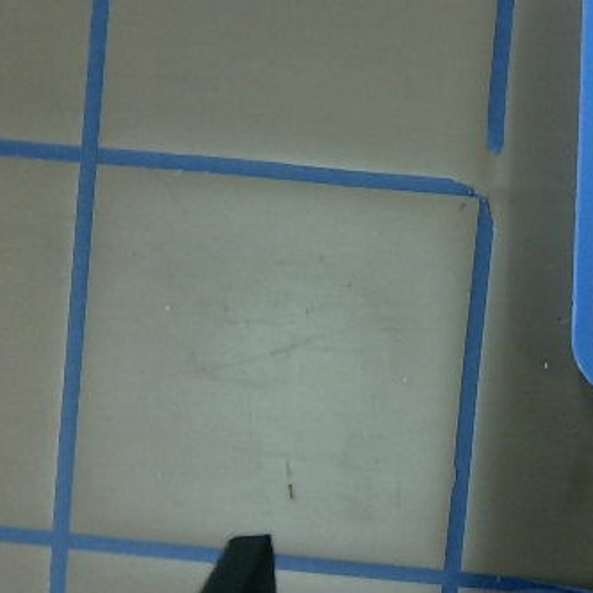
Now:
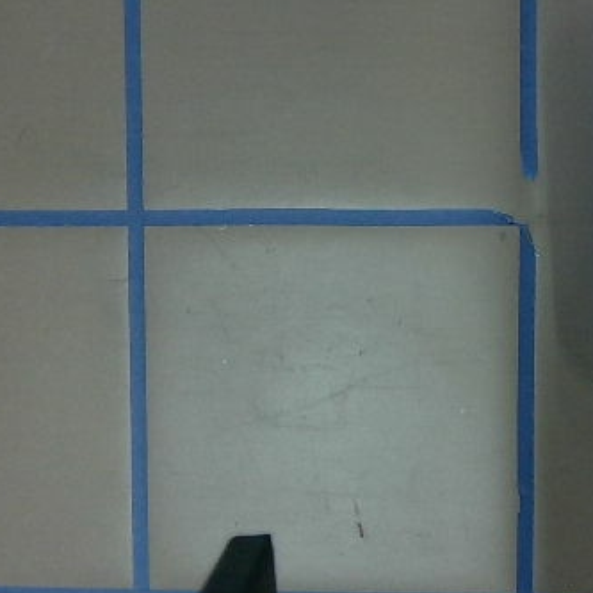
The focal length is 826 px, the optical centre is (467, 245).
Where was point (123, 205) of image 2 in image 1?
[78, 141]
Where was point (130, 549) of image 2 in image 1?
[54, 492]
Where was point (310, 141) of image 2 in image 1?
[275, 92]
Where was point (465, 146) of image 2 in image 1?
[432, 112]
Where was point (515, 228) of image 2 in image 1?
[475, 200]
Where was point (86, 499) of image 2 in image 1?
[13, 437]
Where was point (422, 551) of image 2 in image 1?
[352, 519]
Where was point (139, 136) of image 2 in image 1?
[101, 71]
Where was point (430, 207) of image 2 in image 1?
[391, 170]
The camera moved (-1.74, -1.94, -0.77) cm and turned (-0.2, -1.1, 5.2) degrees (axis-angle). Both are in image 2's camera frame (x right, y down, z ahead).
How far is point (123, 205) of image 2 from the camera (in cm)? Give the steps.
Same point in image 1: (78, 141)
Lens distortion: small
With the camera's turn undone = (78, 141) rotated by (0.2, 1.1, -5.2) degrees = (89, 174)
Parallax in x = 89 - 123 = -34 px
Pixels from centre = 89 - 467 = -378 px
Depth = (focal length * move right - pixels from centre * move ahead) / parallax = (826 * (-1.74) - (-378) * (-0.77)) / (-34) = (-1437.24 - 291.06) / (-34) = -1728.3 / (-34) = 50.8 cm
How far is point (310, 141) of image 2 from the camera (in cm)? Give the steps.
Same point in image 1: (275, 92)
Lens distortion: small
With the camera's turn undone = (275, 92) rotated by (0.2, 1.1, -5.2) degrees = (278, 107)
Parallax in y = 107 - 141 = -34 px
Pixels from centre = 107 - 245 = -138 px
Depth = (focal length * move down - pixels from centre * move ahead) / parallax = (826 * (-1.94) - (-138) * (-0.77)) / (-34) = (-1602.44 - 106.26) / (-34) = -1708.7 / (-34) = 50.3 cm
